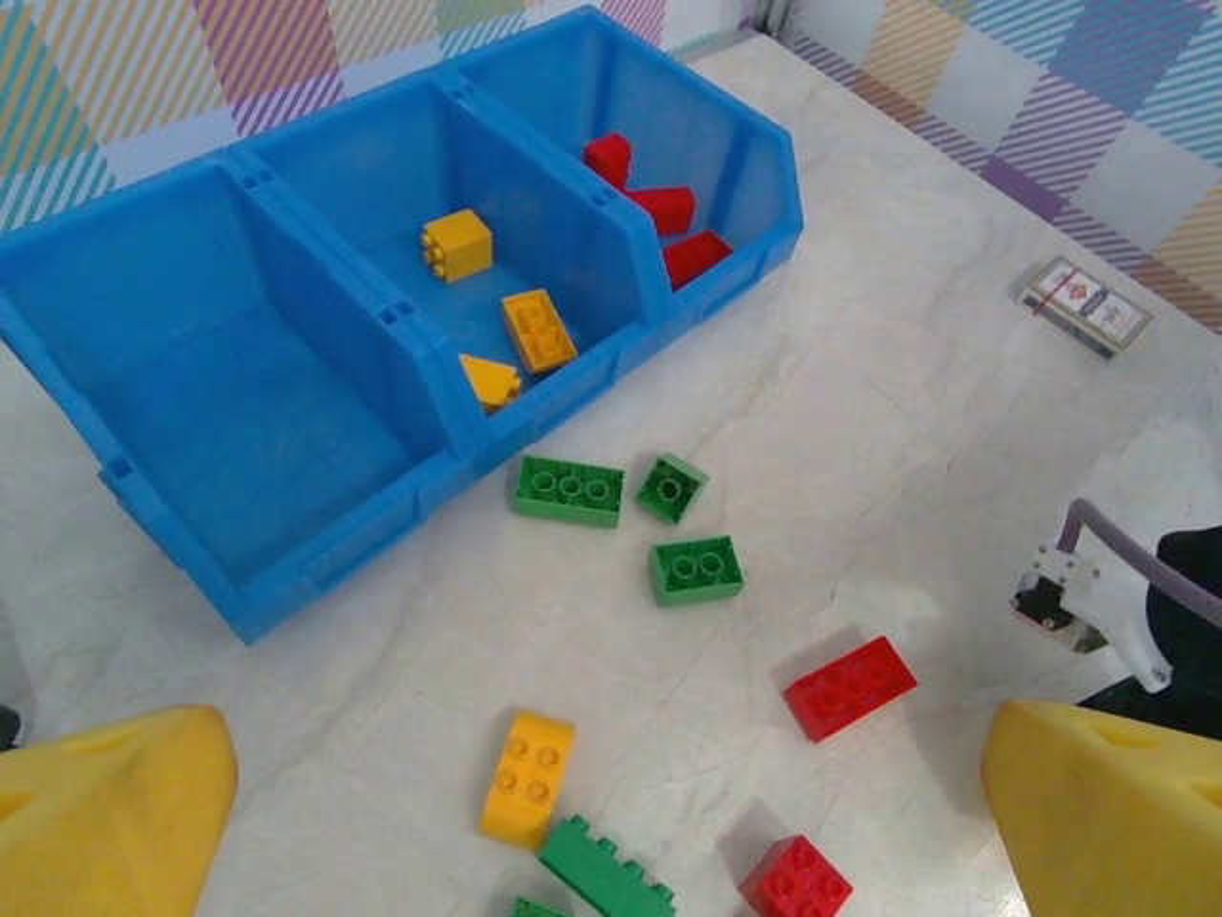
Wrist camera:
length estimate for the red lego at x=829, y=698:
6.7 cm.
the green brick at x=566, y=491/the yellow brick at x=524, y=793 closer to camera:
The yellow brick.
the yellow brick at x=524, y=793 real width:
3.1 cm.
